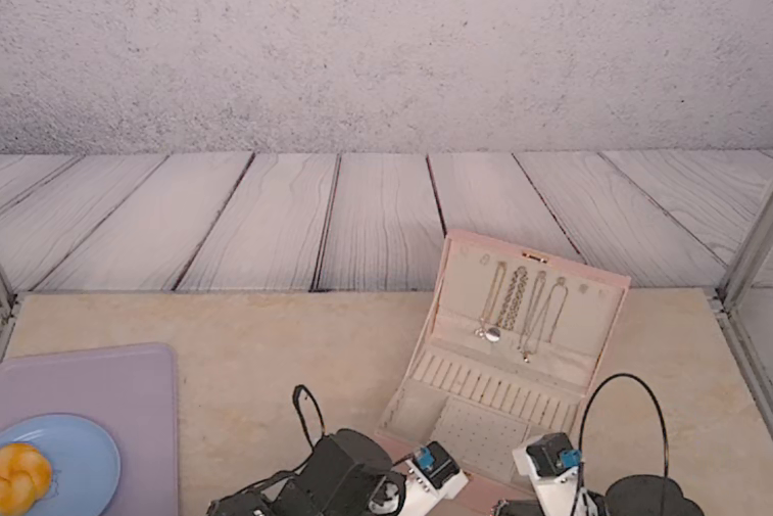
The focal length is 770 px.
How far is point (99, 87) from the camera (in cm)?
100.4
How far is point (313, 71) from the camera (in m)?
0.990
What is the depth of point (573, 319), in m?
0.961
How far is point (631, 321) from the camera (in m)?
1.209
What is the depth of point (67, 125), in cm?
104.4
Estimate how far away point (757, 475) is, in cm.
102.8
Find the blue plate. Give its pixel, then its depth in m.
(85, 457), 1.026 m
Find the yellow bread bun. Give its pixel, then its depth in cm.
(13, 481), 97.7 cm
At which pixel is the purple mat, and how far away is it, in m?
(141, 412), 1.077 m
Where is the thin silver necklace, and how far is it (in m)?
(562, 291), 0.961 m
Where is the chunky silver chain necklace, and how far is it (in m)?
(510, 311), 1.009 m
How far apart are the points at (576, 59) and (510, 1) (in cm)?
12.4
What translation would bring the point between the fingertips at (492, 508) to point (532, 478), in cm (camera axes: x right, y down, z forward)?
1.4, -4.6, -9.6
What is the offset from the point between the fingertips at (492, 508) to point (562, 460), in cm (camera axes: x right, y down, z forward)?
3.4, -6.5, -11.8
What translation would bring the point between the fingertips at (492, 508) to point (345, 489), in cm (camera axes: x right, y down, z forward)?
-15.2, -4.4, -13.9
